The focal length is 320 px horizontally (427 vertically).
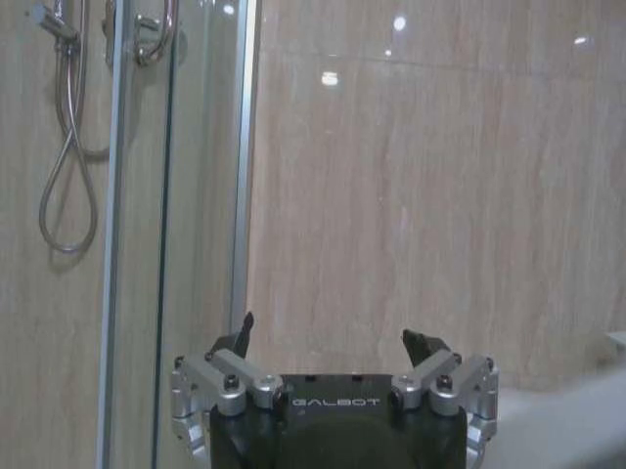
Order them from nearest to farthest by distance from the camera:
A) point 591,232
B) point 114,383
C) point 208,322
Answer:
point 114,383 < point 208,322 < point 591,232

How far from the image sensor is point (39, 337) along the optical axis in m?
0.850

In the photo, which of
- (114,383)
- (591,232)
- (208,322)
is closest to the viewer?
(114,383)

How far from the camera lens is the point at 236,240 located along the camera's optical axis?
78.9cm

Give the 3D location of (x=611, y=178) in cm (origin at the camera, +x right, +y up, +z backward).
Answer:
(76.8, 12.1, -81.6)

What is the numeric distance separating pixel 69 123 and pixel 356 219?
794mm

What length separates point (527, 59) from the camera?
827 mm

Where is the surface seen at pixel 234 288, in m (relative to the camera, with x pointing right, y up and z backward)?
(-0.205, -0.091, -0.794)

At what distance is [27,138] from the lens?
2.821 ft

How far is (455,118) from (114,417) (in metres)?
0.862

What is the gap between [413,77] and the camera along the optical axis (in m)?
0.833

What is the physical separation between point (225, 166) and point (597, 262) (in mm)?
962

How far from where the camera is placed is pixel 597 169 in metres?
0.819

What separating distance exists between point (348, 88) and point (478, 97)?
0.344 m

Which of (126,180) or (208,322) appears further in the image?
(208,322)

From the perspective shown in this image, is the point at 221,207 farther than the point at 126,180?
Yes

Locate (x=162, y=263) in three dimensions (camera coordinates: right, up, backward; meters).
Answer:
(-0.215, -0.024, -0.445)

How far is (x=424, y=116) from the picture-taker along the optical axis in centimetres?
83.4

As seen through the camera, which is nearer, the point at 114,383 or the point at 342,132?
the point at 114,383

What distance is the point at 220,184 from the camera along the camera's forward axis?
73.1 cm

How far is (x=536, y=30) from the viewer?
82.6 cm

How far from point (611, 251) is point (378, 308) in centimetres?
61.4

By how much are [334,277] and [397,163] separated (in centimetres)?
28.1
